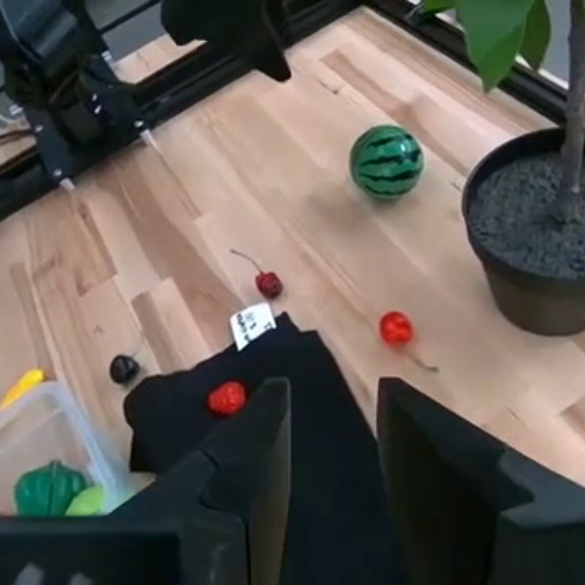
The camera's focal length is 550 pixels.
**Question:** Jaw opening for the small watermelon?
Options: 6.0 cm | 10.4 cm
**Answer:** 6.0 cm

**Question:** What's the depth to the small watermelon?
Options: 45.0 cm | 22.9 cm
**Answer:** 45.0 cm

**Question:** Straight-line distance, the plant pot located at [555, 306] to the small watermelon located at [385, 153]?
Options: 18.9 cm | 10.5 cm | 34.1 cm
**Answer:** 18.9 cm

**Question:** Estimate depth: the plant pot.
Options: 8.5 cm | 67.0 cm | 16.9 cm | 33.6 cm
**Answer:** 33.6 cm

